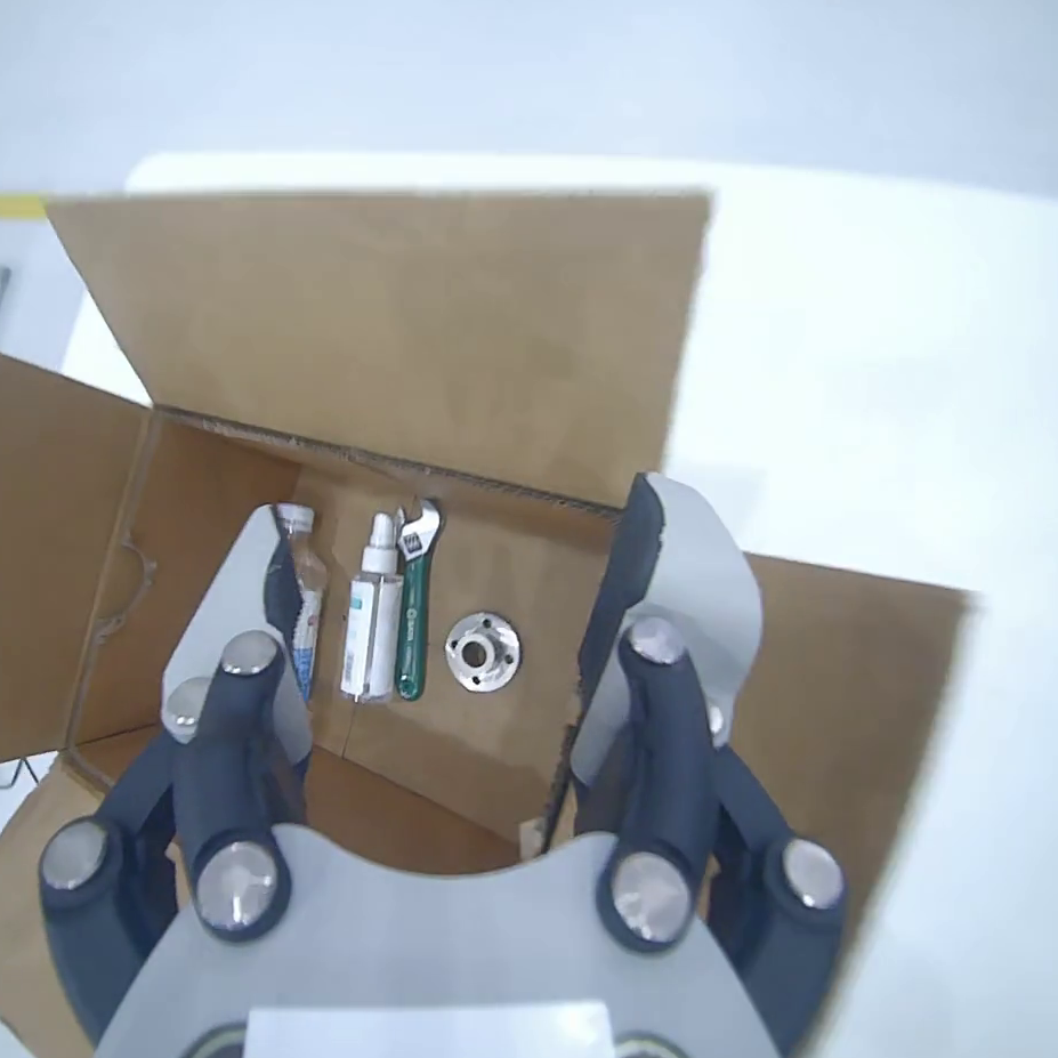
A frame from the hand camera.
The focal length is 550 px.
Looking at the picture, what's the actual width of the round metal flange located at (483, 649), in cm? 5.8 cm
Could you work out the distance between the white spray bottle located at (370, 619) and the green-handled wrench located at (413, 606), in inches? 1.4 in
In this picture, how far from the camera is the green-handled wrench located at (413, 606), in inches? 16.8 in
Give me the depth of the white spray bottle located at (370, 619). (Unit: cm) 40.7 cm
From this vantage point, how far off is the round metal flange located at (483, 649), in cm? 41.0 cm
